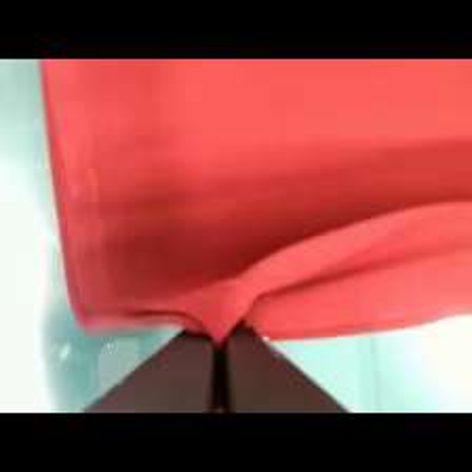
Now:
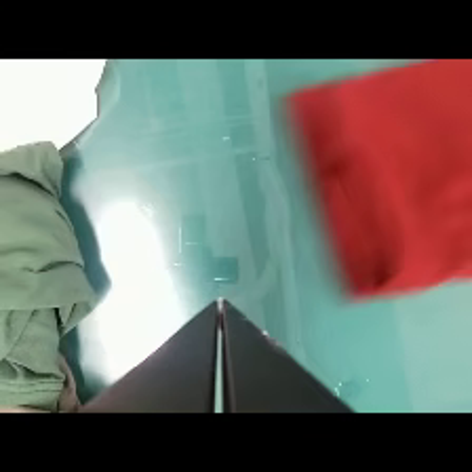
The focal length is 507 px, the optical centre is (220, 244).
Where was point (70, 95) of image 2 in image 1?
out of view
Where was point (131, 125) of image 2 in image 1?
out of view
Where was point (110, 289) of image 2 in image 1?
out of view
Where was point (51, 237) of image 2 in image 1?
out of view
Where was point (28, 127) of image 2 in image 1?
out of view
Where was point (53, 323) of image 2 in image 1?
out of view
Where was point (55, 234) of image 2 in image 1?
out of view
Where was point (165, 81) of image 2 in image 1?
out of view
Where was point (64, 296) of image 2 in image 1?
out of view
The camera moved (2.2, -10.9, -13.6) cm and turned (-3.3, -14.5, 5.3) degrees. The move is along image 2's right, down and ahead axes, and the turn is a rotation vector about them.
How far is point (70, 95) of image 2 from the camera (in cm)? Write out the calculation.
In image 1: out of view, so can't triangulate
Depth ≈ 40.4 cm
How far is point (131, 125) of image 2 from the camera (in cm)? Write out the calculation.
In image 1: out of view, so can't triangulate
Depth ≈ 42.1 cm
